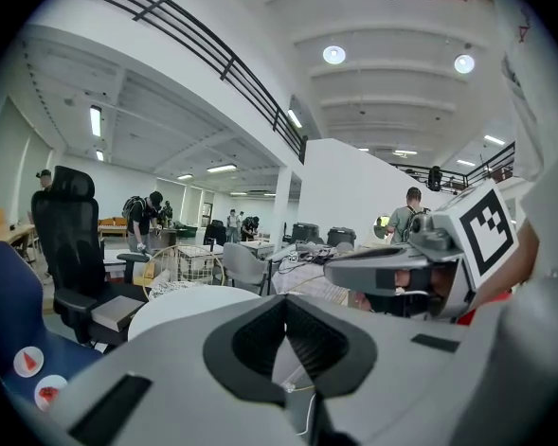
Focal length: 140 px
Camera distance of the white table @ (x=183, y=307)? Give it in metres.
About 0.434m.
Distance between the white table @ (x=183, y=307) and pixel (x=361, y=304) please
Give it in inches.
Best guess: 22.9in.
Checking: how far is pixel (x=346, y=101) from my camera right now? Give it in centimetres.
Around 421.4cm.
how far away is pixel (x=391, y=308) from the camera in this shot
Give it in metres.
Roughly 0.119m from the viewpoint.
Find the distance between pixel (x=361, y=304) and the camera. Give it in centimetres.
The camera is 15.5cm from pixel (x=361, y=304).
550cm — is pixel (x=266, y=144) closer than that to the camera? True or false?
true
